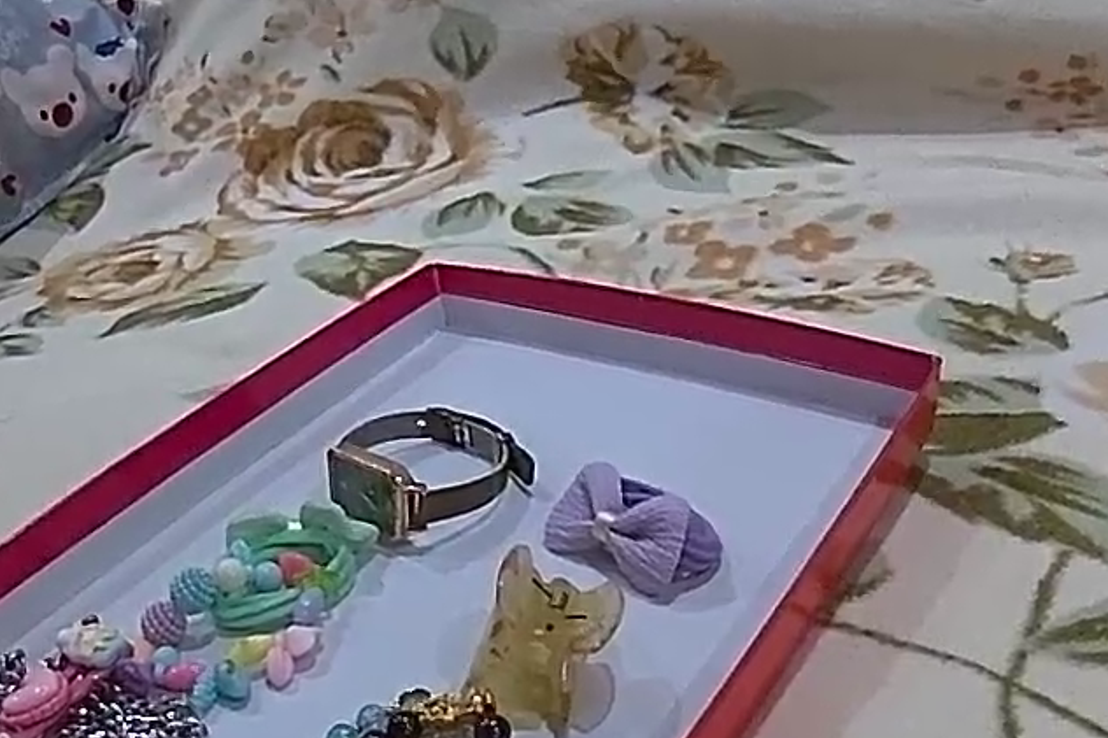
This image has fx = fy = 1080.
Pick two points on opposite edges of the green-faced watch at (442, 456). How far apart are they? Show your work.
Actual size ≈ 6.3 cm
Edge pixels: (334, 500), (507, 431)
Size in pixels = √((507 - 334)² + (500 - 431)²) = 186 px
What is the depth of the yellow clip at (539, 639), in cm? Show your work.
Actual size ≈ 3.5 cm
Edge pixels: (506, 714), (565, 581)
Size in pixels = √((565 - 506)² + (714 - 581)²) = 145 px
Depth = focal length · actual size / size in pixels = 1080 · 3.5 / 145 = 26.1 cm
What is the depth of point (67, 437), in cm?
46.2
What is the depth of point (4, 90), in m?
0.71
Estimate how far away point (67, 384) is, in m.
0.52
